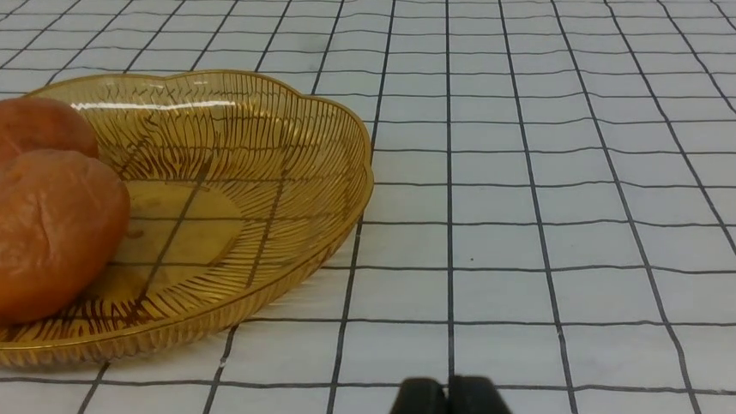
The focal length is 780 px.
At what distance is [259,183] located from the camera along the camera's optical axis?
1.465 ft

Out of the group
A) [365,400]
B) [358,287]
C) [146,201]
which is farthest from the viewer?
[146,201]

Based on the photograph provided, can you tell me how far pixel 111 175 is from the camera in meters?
0.361

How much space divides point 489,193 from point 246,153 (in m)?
0.146

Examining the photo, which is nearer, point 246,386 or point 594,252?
point 246,386

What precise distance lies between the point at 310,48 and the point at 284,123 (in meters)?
0.176

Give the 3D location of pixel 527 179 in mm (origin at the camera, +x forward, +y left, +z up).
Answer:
(440, -91, 16)

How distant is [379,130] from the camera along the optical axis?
0.500m

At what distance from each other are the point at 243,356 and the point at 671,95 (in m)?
0.353

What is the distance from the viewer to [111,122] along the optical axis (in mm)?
473

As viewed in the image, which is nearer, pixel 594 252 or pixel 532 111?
pixel 594 252

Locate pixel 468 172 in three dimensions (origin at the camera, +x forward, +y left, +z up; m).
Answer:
(0.450, -0.059, 0.020)

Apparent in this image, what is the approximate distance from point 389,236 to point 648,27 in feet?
1.167

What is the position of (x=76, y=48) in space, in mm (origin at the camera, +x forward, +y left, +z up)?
(636, 227, 124)

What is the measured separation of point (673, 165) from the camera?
445 millimetres

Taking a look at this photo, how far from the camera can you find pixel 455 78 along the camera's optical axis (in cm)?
56.4

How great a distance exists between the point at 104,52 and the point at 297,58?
0.500ft

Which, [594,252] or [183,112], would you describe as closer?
[594,252]

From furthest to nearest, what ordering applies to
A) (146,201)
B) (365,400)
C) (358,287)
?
(146,201)
(358,287)
(365,400)

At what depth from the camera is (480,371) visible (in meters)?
0.315

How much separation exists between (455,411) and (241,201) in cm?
34.3

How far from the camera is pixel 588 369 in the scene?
1.023ft

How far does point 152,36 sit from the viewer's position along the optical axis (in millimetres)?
652
